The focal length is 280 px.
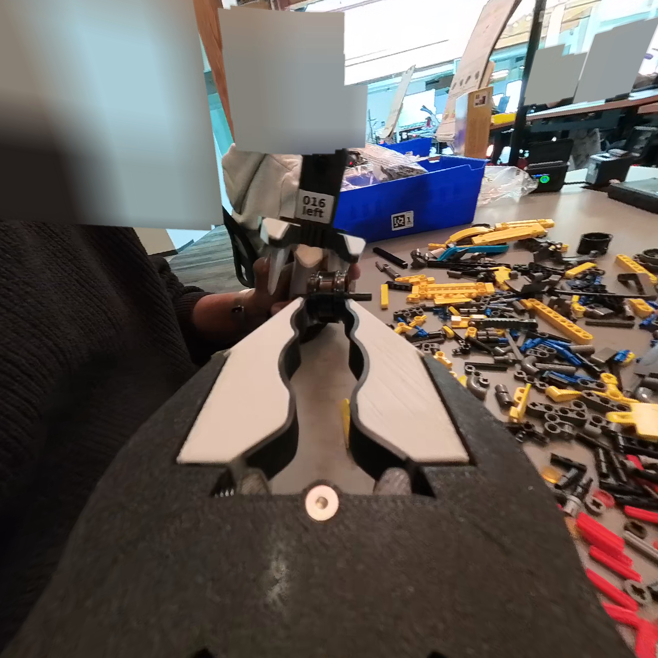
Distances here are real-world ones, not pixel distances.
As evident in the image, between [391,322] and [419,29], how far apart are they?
6.60 meters

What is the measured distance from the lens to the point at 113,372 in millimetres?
222

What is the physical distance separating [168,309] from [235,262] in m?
1.04

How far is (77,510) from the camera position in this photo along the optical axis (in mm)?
173

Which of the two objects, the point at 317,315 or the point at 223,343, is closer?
the point at 317,315

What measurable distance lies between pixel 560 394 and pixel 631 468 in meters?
0.05

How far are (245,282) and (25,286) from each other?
1162 millimetres

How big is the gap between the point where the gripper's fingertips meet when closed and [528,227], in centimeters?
40.4

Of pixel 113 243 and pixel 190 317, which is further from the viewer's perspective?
pixel 190 317

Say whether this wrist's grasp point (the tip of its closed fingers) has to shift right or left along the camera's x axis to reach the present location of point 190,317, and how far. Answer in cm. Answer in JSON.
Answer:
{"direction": "left", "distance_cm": 17.5}

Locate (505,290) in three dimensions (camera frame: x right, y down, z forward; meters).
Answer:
(0.200, -0.044, 0.313)

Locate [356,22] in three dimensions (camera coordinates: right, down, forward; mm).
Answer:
(452, -5086, 4580)

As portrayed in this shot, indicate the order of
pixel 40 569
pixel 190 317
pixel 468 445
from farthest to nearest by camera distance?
1. pixel 190 317
2. pixel 40 569
3. pixel 468 445

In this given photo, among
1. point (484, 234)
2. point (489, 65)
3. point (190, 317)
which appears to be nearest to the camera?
point (190, 317)

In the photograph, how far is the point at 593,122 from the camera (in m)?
1.86

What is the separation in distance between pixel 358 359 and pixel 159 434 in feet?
0.21

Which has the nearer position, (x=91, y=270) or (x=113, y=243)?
(x=91, y=270)

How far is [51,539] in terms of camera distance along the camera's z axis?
0.16m

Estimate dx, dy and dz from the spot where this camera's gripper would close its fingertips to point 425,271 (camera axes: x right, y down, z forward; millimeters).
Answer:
(139, -68, 246)

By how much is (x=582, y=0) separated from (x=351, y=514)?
7.00 meters

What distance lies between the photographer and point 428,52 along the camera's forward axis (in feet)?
15.33

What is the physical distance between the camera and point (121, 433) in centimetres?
21.3

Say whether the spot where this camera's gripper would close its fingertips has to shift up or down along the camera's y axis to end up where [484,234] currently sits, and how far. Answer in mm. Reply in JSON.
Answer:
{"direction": "up", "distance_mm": 132}

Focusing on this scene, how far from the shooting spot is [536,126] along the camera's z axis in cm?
244.1

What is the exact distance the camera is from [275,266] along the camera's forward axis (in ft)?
0.70

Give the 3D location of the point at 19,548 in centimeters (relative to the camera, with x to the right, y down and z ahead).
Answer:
(-16.1, 11.4, 14.4)

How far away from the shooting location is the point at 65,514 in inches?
6.59
